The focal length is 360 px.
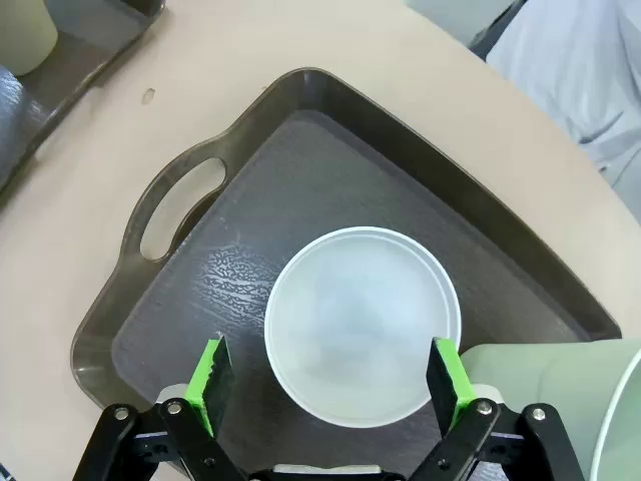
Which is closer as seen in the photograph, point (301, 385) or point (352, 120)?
point (301, 385)

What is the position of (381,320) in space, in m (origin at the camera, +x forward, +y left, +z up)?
(0.246, -0.041, -0.047)

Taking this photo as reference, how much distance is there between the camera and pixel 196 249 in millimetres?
243

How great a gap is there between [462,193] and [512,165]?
81mm

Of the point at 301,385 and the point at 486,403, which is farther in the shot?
the point at 301,385

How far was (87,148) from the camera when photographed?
0.806ft

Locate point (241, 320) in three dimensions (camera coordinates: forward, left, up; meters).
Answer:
(0.240, 0.054, -0.046)

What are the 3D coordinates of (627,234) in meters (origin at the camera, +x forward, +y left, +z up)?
(0.308, -0.349, 0.019)

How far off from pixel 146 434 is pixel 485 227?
267 mm

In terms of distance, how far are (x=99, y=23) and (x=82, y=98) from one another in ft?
0.293

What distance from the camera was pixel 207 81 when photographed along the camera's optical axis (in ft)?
0.876

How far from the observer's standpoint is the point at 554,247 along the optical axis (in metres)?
0.287

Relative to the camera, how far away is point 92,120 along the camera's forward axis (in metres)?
0.249

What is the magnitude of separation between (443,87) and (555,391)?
0.883ft

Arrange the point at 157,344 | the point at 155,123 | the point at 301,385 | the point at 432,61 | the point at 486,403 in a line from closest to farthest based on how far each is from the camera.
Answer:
the point at 486,403 → the point at 301,385 → the point at 157,344 → the point at 155,123 → the point at 432,61

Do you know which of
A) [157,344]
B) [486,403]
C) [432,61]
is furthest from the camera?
[432,61]

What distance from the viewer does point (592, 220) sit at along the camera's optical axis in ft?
0.986

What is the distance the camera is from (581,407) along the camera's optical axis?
0.109 m

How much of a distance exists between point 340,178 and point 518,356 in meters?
0.173

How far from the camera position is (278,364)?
188 millimetres

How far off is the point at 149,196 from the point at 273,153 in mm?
97

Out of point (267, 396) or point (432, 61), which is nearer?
point (267, 396)

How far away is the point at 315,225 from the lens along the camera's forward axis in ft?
0.841
